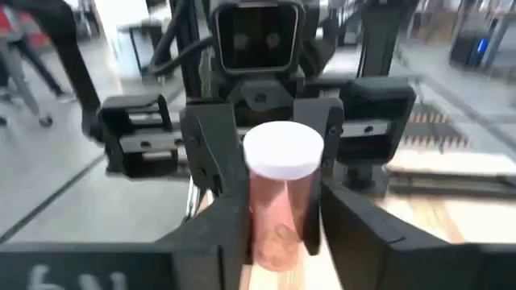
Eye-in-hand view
Operator: I want to know the distance between the gripper fingertips and the white cap.
Robot: approx. 26 millimetres
